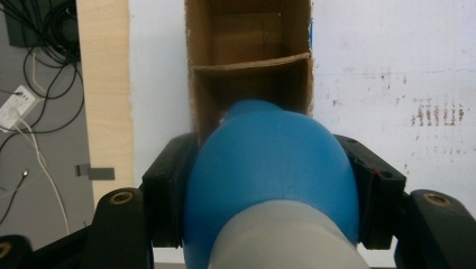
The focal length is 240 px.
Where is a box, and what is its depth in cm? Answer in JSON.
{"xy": [268, 36], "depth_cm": 34.3}
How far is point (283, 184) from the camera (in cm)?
6.8
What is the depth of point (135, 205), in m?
0.07
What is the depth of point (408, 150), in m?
0.36
